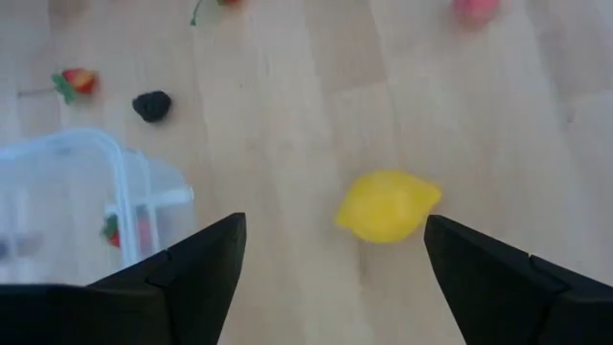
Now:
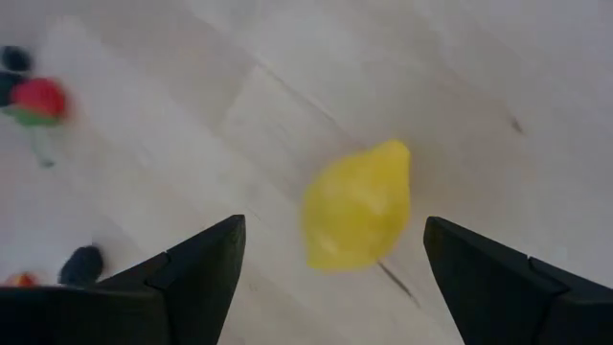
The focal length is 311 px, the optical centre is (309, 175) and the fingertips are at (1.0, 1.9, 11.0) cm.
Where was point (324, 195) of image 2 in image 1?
[368, 188]
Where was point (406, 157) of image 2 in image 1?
[437, 198]
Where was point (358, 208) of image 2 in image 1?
[392, 206]
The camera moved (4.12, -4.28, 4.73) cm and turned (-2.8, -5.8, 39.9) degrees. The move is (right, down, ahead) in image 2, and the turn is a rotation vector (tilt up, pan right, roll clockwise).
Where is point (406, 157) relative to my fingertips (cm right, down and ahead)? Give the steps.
Match in image 1: (437, 198)
Lens distortion: small
Without the rotation = (437, 198) rotated by (2.8, 5.8, -39.9) degrees = (452, 82)
Shift in y = 82 − 157 = -75 px
Pixels from centre = 82 − 175 = -93 px
Depth = (focal length × move down − pixels from centre × move ahead) ÷ shift = (311 × (-4.28) − (-93) × 4.73) ÷ (-75) = (-1331.08 − (-439.89)) ÷ (-75) = -891.19 ÷ (-75) = 11.9 cm
Right of the camera = (x − centre x) × depth ÷ focal length = (406 − 309) × 11.9 ÷ 311 = 3.7 cm
Down from the camera = (y − centre y) × depth ÷ focal length = (157 − 175) × 11.9 ÷ 311 = -0.7 cm
From the fingertips = (right, down, depth) − fingertips = (3.7, -0.7, 11.9) − (1.0, 1.9, 11.0) = (2.7, -2.6, 0.9) cm
Between the fingers? no
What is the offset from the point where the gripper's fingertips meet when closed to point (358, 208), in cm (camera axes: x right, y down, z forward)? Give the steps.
Match in image 1: (392, 206)
Lens distortion: small
Without the rotation = (392, 206) rotated by (2.8, 5.8, -39.9) degrees = (420, 119)
Shift in y = 119 − 208 = -89 px
Pixels from centre = 119 − 175 = -56 px
Depth = (focal length × move down − pixels from centre × move ahead) ÷ shift = (311 × (-4.28) − (-56) × 4.73) ÷ (-89) = (-1331.08 − (-264.88)) ÷ (-89) = -1066.2 ÷ (-89) = 12.0 cm
Right of the camera = (x − centre x) × depth ÷ focal length = (358 − 309) × 12.0 ÷ 311 = 1.9 cm
Down from the camera = (y − centre y) × depth ÷ focal length = (208 − 175) × 12.0 ÷ 311 = 1.3 cm
From the fingertips = (right, down, depth) − fingertips = (1.9, 1.3, 12.0) − (1.0, 1.9, 11.0) = (0.9, -0.6, 1.0) cm
Between the fingers? maybe
